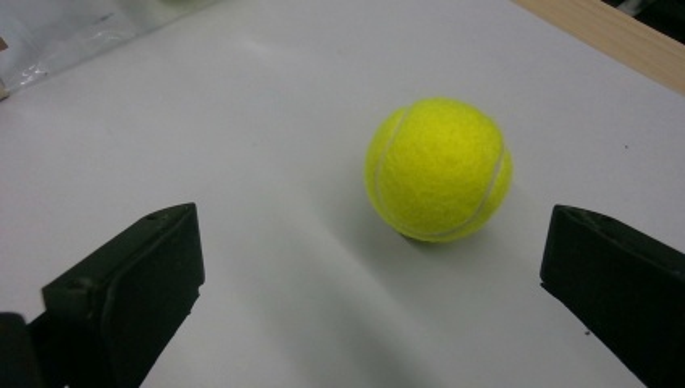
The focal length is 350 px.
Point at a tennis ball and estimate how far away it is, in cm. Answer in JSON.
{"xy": [438, 167], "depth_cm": 13.7}
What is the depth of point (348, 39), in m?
0.26
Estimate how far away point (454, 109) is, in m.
0.15
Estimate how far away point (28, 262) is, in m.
0.18
